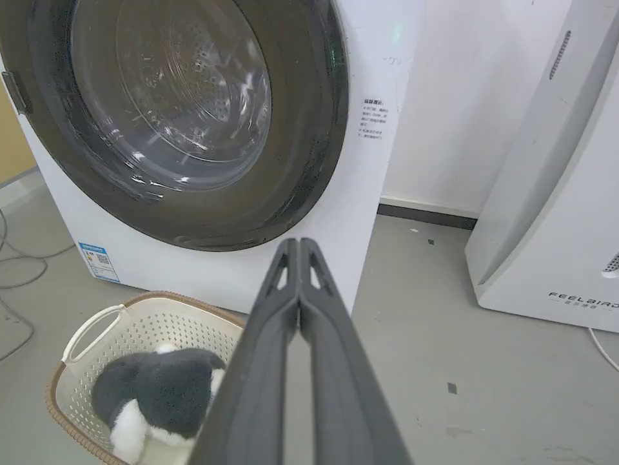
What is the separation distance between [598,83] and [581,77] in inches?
1.08

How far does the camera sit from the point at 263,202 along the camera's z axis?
18.11 inches

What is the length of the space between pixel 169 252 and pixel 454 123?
2.482ft

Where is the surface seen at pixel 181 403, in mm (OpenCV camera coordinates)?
(-181, 241, 439)

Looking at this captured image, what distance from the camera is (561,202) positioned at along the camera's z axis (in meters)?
0.56

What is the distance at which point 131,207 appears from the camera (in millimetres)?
517

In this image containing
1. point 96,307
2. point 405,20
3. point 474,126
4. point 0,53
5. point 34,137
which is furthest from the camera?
point 474,126

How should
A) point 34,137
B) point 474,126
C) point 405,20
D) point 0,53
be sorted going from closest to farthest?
point 405,20 → point 0,53 → point 34,137 → point 474,126

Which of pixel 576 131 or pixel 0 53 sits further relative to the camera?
pixel 576 131

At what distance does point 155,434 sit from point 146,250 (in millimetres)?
327

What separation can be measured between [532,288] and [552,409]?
0.23 m

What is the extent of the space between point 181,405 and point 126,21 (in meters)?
0.54

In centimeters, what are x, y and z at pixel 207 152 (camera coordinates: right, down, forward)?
(-16.7, -13.0, 50.9)

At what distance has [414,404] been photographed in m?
0.59

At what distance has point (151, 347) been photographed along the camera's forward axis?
58.8 cm

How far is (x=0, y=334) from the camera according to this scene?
2.046ft

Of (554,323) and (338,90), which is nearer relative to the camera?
(338,90)

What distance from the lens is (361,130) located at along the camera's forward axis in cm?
39.3

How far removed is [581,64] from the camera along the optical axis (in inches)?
19.32

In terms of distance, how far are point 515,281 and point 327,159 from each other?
21.66 inches

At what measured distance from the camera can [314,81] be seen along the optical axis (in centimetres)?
34.2

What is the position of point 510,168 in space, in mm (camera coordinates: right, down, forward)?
(430, -136, 695)

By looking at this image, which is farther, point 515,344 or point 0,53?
point 515,344
